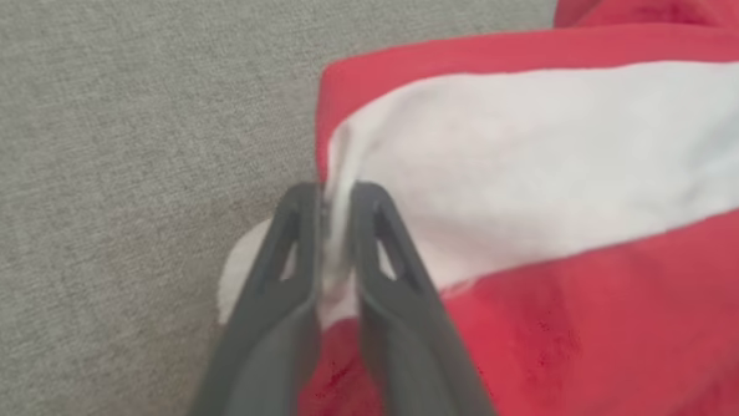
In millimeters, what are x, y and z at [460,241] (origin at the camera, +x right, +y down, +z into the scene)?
(16, 6, 113)

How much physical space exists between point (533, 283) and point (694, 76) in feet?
0.232

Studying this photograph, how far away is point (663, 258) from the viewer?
0.124 metres

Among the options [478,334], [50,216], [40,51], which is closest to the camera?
[478,334]

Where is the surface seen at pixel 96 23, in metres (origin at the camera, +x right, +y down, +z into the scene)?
(-0.083, -0.056, 0.178)

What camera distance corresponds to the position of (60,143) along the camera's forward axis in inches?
6.02

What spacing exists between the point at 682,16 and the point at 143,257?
0.156 metres

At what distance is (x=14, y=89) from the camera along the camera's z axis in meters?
0.157

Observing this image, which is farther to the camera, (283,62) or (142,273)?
(283,62)

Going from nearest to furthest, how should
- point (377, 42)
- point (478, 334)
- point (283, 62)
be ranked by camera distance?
1. point (478, 334)
2. point (283, 62)
3. point (377, 42)

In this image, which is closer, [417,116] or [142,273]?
[417,116]

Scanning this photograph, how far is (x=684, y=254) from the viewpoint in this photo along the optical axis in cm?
12.6

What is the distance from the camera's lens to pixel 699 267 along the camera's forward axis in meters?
0.127

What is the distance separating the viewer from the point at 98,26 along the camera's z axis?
177mm

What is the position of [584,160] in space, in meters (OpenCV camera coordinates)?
(0.043, -0.010, 0.123)

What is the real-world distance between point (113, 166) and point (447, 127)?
3.55 inches

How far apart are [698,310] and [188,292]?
11.1 cm

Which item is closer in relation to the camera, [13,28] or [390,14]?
[13,28]

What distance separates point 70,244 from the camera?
0.142 m

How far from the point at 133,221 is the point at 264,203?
3.4cm

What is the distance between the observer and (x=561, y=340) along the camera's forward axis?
112 mm

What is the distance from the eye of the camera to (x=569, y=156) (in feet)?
0.401
